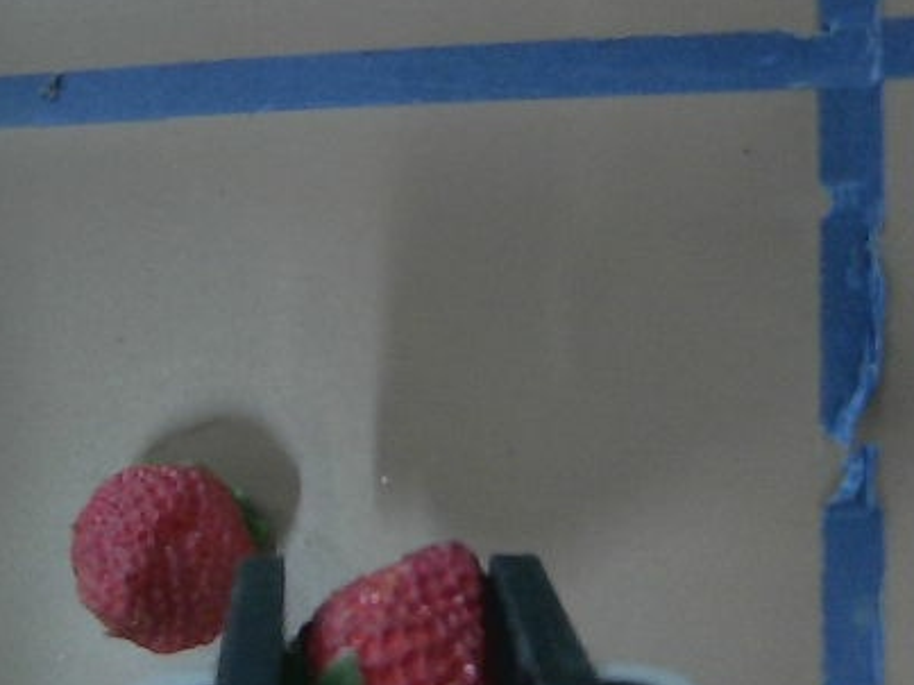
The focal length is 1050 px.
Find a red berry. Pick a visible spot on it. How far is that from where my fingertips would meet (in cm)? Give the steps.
Where the fingertips would meet: at (387, 623), depth ≈ 16.0 cm
Red berry: at (159, 536), depth ≈ 17.2 cm
Forward = object depth − fingertip depth = 17.2 − 16.0 = 1.2 cm
Right of the fingertips ≈ -3.6 cm
Down from the fingertips ≈ -1.0 cm
Total distance = √(forward² + right² + down²) = √(1.2² + (-3.6)² + (-1.0)²) = 3.9 cm
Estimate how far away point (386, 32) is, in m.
0.185
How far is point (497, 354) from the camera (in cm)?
18.2
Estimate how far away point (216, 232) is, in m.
0.192
